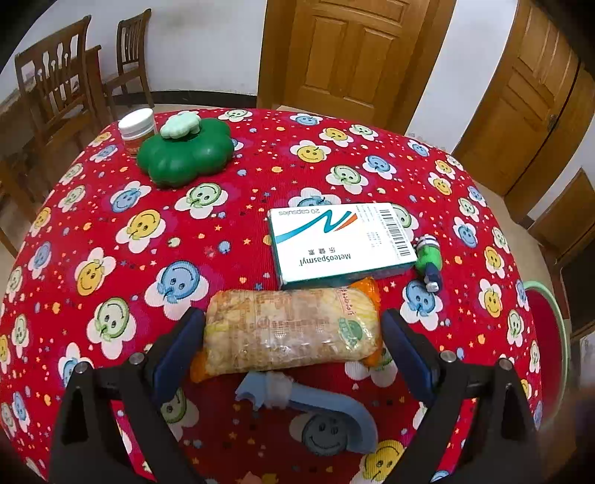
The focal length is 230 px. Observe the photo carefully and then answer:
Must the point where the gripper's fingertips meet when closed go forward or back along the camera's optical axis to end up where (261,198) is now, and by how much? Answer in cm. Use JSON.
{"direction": "forward", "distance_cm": 3.8}

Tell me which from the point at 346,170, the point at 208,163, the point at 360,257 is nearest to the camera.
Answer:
the point at 360,257

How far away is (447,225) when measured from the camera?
0.185m

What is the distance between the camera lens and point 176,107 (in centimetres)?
136.8

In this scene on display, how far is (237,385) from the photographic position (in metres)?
0.097

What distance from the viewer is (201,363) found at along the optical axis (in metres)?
0.089

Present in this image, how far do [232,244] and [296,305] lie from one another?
0.063m

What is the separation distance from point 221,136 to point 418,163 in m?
0.228

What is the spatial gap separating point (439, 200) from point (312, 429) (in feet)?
0.771

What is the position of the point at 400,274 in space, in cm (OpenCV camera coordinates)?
(7.3, 2.0, 14.7)

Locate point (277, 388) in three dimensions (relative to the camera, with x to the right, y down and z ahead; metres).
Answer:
(-0.008, 0.061, 0.084)

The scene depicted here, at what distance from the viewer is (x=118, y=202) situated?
15.0cm

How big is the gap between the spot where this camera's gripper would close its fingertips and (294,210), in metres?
0.057

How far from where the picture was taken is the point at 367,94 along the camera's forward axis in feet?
4.032

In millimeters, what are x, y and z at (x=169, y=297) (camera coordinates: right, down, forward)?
(-74, 30, 118)

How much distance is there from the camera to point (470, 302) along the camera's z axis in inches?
5.53

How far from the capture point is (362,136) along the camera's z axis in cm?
24.9

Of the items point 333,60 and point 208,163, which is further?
point 333,60

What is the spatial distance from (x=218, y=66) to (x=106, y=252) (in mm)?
1613

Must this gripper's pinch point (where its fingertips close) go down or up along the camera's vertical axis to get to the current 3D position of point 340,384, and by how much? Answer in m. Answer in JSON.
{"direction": "down", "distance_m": 0.038}

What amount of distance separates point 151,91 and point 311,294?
216.6 centimetres

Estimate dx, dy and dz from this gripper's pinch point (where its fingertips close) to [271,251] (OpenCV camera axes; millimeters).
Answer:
(-15, -31, 14)

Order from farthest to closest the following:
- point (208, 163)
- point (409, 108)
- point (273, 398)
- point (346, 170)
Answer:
point (409, 108), point (346, 170), point (208, 163), point (273, 398)

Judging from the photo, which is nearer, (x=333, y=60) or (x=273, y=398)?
(x=273, y=398)

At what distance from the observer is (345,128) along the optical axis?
25.0cm

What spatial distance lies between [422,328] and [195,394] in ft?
0.460
